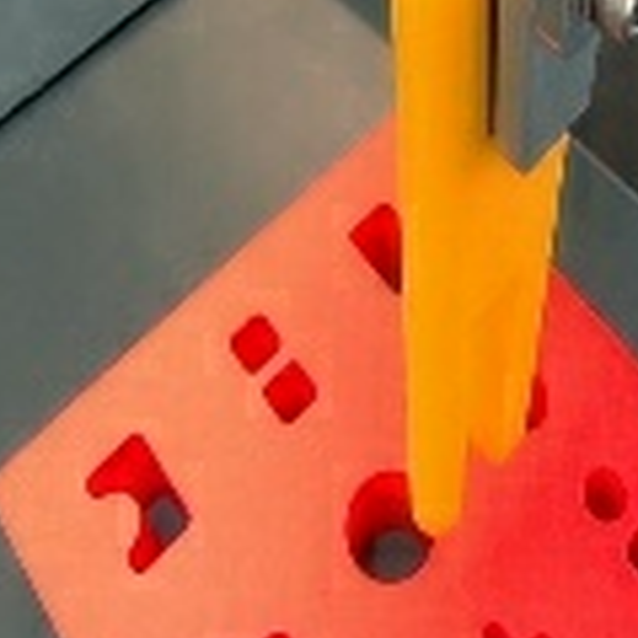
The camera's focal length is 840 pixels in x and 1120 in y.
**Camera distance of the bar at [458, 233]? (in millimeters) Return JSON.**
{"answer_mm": 161}

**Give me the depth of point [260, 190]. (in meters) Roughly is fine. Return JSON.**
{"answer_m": 0.47}

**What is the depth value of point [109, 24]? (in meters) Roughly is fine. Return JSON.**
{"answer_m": 0.53}

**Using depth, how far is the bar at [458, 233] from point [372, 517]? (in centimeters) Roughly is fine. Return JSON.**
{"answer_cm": 22}

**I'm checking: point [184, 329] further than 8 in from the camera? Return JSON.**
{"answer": true}

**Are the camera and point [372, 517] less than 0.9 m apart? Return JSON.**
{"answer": true}

